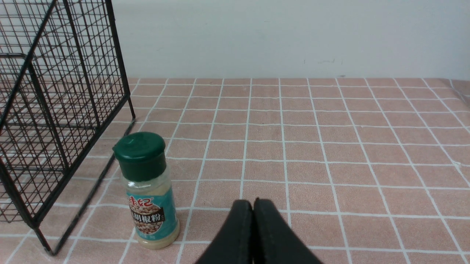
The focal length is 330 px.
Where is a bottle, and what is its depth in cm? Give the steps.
Position in the image: (139, 149)
Edge pixels: (127, 196), (170, 184)
Apparent span = √((170 - 127)² + (196 - 184)²) = 45 px
Real span ≈ 3.4 cm
Depth = focal length × real span / apparent span = 330 × 3.4 / 45 = 24.9 cm
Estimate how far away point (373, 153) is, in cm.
40.6
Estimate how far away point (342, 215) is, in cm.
32.3
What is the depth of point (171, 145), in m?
0.43
